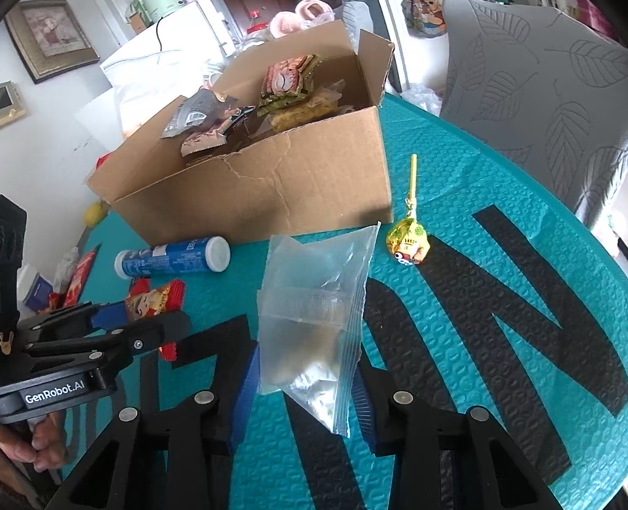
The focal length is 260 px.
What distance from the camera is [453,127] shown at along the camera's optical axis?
0.786 ft

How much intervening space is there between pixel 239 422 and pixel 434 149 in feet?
0.863

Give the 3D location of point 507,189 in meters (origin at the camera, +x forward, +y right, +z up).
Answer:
(0.167, 0.157, 0.057)

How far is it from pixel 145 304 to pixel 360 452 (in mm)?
151

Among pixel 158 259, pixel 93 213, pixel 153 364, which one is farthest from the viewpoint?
pixel 93 213

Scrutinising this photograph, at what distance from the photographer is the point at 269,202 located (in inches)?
6.84

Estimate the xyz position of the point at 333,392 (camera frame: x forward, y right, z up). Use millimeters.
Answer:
(99, 8, -57)

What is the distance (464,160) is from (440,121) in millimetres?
88

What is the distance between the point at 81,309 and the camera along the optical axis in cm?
13.4

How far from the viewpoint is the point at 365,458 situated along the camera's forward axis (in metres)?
0.096

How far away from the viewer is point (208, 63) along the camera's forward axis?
21.04 inches

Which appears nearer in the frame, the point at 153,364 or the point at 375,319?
the point at 375,319

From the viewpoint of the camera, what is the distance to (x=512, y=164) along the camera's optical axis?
17.9 cm

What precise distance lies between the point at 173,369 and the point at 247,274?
0.302ft

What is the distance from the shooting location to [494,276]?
133mm

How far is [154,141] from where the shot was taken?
0.809ft

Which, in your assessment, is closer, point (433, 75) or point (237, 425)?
point (237, 425)

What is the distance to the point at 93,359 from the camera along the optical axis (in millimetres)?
74

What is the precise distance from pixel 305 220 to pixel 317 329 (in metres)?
0.098

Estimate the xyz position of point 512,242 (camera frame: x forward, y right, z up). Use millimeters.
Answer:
(141, 134, 12)

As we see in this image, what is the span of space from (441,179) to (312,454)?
0.712 ft

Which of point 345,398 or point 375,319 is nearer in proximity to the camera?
point 345,398

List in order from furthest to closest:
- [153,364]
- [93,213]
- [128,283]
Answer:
[93,213] > [128,283] > [153,364]
